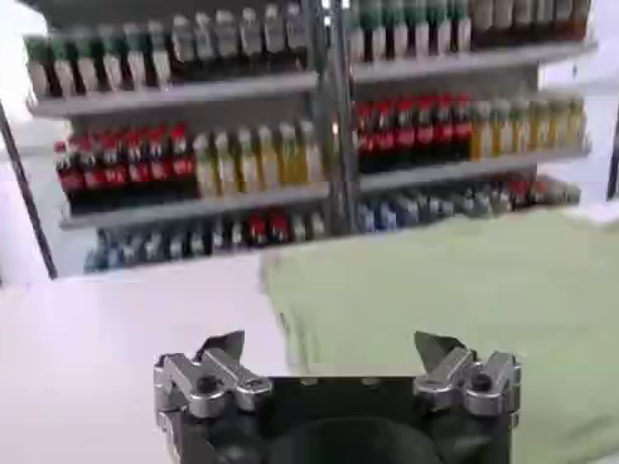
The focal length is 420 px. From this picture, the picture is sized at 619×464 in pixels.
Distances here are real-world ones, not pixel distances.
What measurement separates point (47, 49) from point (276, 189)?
80.2 cm

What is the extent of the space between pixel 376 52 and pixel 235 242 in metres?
0.792

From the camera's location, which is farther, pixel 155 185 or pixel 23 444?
pixel 155 185

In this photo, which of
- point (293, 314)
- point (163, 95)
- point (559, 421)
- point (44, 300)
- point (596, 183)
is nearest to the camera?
point (559, 421)

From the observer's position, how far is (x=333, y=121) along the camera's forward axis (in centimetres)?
130.8

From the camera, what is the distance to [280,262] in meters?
0.668

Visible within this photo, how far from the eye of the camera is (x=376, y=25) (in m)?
1.358

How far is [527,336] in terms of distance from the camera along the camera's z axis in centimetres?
42.4

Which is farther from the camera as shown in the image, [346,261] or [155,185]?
[155,185]

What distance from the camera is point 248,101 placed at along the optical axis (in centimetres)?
159.7

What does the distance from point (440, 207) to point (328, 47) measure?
70.0 centimetres

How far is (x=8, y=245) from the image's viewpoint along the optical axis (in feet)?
6.301

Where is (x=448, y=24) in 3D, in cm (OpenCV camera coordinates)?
(45.7, -68.3, 137.6)

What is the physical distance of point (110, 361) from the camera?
1.494 ft

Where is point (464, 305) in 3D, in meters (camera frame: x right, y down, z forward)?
(0.184, 0.088, 0.495)

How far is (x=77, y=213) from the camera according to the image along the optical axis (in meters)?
1.341

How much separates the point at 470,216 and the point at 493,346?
118.4cm

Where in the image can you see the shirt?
(507,303)
